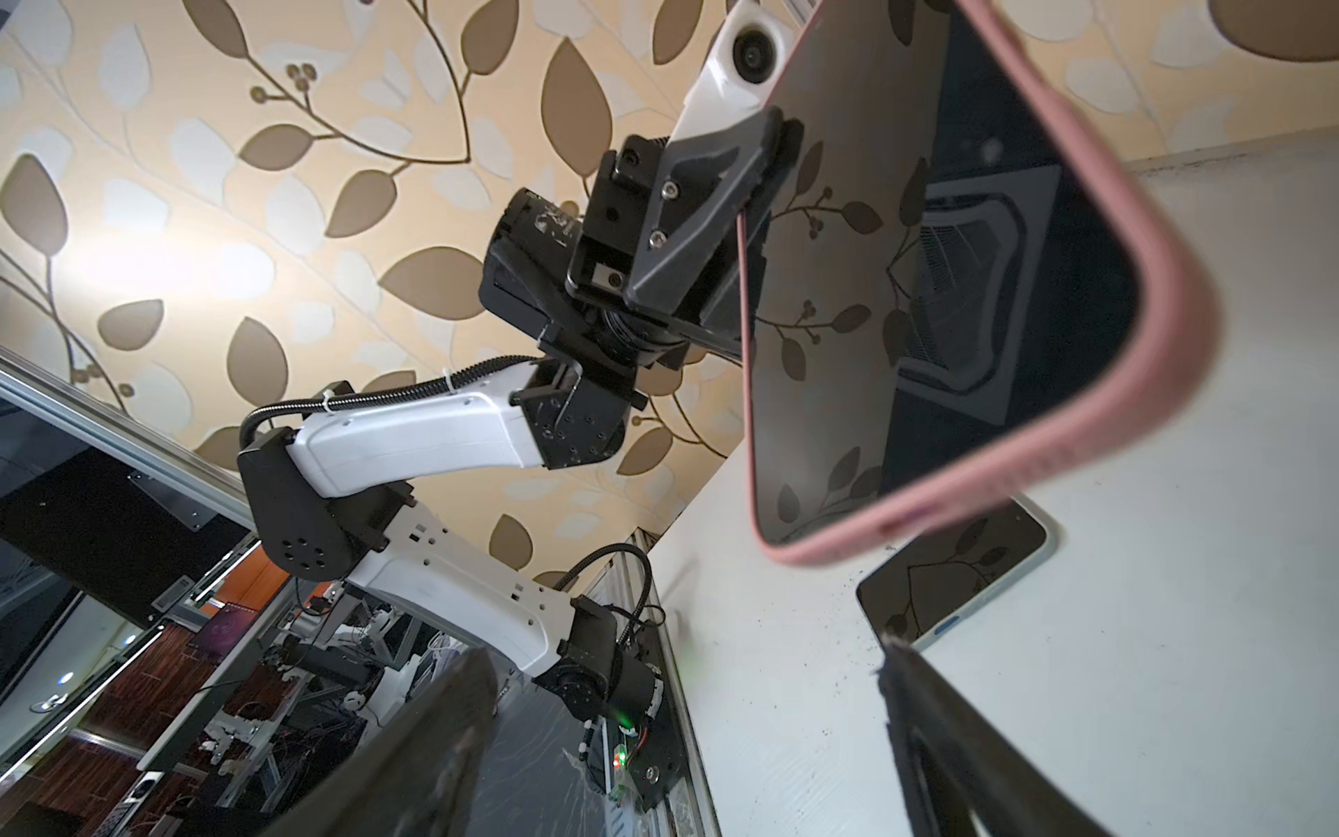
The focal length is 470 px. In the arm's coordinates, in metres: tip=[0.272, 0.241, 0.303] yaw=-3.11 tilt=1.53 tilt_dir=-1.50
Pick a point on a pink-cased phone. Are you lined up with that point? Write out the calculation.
Pink-cased phone: at (1183, 300)
Where the gripper would land if lowered vertically: below the picture
Gap right in the picture ≈ 0.089 m
Gap up in the picture ≈ -0.014 m (measured in the arm's xy plane; from this camera angle, the point appears above the landing spot)
Picture right, in the arm's axes = (cos(yaw), sin(yaw)) = (cos(-3.11), sin(-3.11)) = (-1.000, -0.032)
Picture up, in the arm's axes = (-sin(yaw), cos(yaw)) = (0.032, -1.000)
Move = gap right × picture right + gap up × picture up = 0.089 × (-1.000, -0.032) + (-0.014) × (0.032, -1.000) = (-0.089, 0.011) m
Goal = tip + move = (0.272, 0.241) + (-0.089, 0.011) = (0.183, 0.252) m
Length of the move = √((-0.089)² + 0.011²) = 0.090 m
Lined up (within 0.02 m)? 0.090 ≥ 0.02, so no
